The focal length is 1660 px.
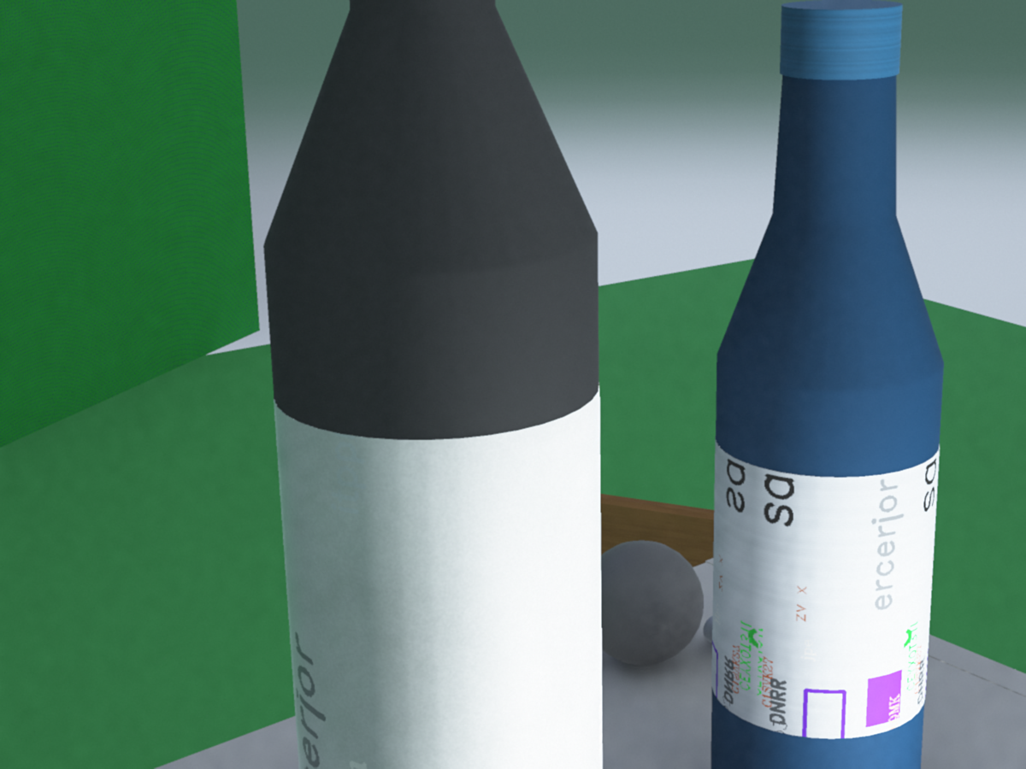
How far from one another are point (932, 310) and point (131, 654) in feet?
11.47

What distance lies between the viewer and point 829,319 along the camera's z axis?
1.374 ft

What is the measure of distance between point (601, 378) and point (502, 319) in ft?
16.17

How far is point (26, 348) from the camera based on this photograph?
4.82 m

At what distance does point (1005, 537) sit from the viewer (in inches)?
156.32

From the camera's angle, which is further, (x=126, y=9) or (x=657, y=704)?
(x=126, y=9)

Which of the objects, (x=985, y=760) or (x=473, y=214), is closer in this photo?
(x=473, y=214)

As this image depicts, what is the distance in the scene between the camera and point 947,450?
179.56 inches

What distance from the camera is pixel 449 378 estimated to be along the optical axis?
0.35 m

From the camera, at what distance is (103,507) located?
14.082 ft

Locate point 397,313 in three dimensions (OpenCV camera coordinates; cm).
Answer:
(-2.4, -1.5, 34.5)

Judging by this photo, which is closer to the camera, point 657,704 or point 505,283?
point 505,283

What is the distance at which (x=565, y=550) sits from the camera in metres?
0.38

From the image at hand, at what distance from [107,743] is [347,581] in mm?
2921

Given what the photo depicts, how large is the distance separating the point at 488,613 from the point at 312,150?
109 mm

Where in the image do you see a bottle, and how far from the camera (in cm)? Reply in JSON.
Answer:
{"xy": [827, 431], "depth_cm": 42.1}

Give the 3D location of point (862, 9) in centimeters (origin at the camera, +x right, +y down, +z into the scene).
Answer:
(8.5, -9.1, 40.4)

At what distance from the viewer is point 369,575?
0.37 meters
